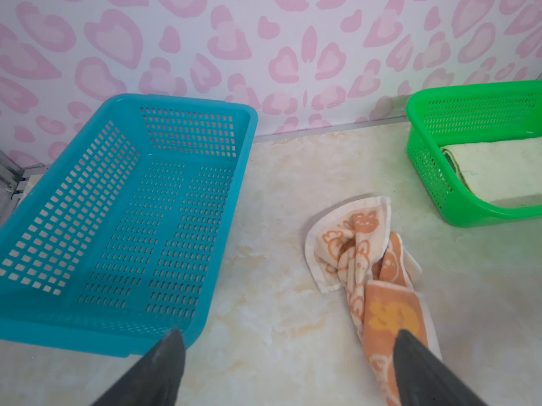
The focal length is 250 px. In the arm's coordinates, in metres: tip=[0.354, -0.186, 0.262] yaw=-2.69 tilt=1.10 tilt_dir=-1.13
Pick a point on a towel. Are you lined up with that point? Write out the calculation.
Towel: pixel (358, 256)
Spot straight below the gripper: (281, 379)
Offset right in the image ~ 0.104 m
Offset up in the image ~ 0.129 m
Image right, in the arm's axes = (cos(yaw), sin(yaw)) = (cos(-2.69), sin(-2.69)) = (-0.900, -0.436)
Image up, in the arm's axes = (-sin(yaw), cos(yaw)) = (0.436, -0.900)
Move = offset right * image right + offset up * image up = 0.104 * (-0.900, -0.436) + 0.129 * (0.436, -0.900) = (-0.037, -0.161) m
New position = tip + move = (0.354, -0.186) + (-0.037, -0.161) = (0.317, -0.347) m
Distance to move = sqrt((-0.037)**2 + (-0.161)**2) = 0.165 m
Lined up (within 0.02 m)? 0.165 >= 0.02, so no
